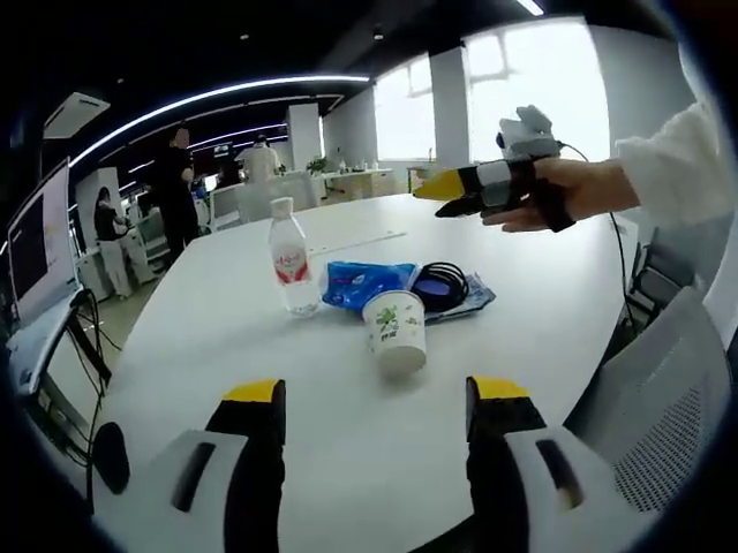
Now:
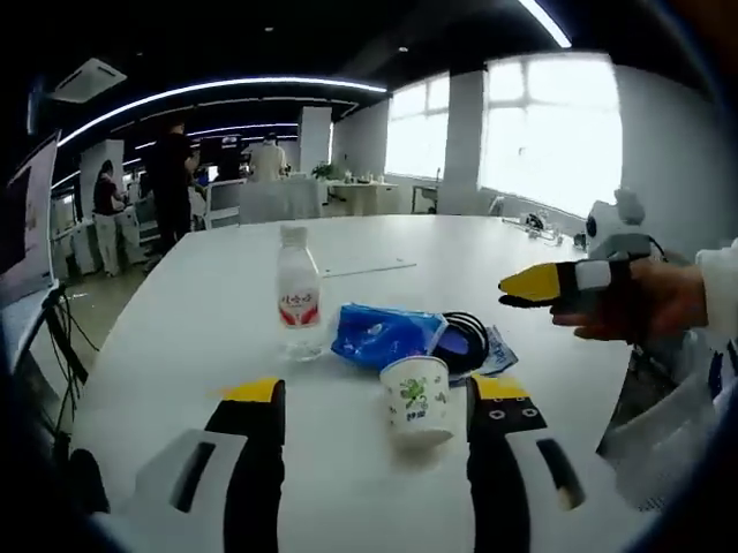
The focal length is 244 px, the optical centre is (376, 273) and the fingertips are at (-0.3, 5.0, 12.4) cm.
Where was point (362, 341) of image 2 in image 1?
[349, 292]
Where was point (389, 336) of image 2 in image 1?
[371, 284]
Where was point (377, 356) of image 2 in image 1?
[362, 301]
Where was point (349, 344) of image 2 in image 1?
[338, 296]
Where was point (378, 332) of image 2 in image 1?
[362, 282]
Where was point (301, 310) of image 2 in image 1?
[293, 268]
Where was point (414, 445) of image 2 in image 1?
[395, 369]
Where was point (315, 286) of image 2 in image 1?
[302, 247]
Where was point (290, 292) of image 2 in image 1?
[282, 253]
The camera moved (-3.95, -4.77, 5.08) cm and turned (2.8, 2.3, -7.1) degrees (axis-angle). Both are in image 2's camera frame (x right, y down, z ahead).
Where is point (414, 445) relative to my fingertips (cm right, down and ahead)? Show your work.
Match in image 1: (395, 369)
Lens distortion: too large to triangulate
Depth: about 18.0 cm
Right of the camera: about 3.5 cm
Down from the camera: about 15.6 cm
Offset = (right, down, depth) - fingertips = (3.5, 15.6, 18.0) - (-0.3, 5.0, 12.4) = (3.8, 10.6, 5.6) cm
Between the fingers? no
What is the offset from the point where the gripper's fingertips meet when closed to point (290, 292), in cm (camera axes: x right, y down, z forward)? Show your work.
Match in image 1: (282, 253)
Lens distortion: too large to triangulate
Depth: about 24.9 cm
Right of the camera: about -9.2 cm
Down from the camera: about 1.9 cm
Offset = (right, down, depth) - fingertips = (-9.2, 1.9, 24.9) - (-0.3, 5.0, 12.4) = (-8.9, -3.1, 12.5) cm
Between the fingers? no
